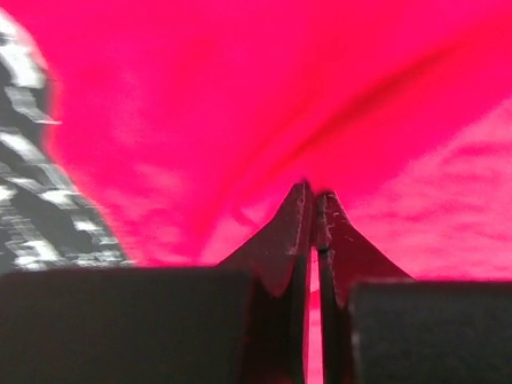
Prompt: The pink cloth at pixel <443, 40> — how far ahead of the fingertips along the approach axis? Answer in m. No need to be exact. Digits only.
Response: 0.05

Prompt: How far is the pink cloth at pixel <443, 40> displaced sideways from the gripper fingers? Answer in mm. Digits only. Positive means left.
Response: -46

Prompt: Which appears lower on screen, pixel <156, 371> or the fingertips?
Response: pixel <156, 371>

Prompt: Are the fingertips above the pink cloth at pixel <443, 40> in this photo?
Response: no

